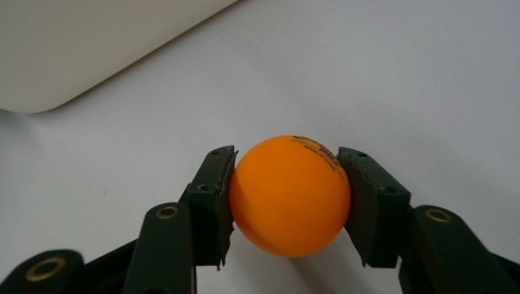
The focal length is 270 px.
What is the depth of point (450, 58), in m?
0.17
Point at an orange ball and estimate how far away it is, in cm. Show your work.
Location: (290, 195)
Endpoints: (245, 154), (332, 240)
Apparent size = √((332 − 245)² + (240 − 154)²) = 122 px
Actual size ≈ 3.2 cm
Distance from the camera = focal length × actual size / apparent size = 270 × 3.2 / 122 = 7.1 cm
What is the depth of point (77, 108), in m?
0.18
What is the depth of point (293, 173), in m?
0.07
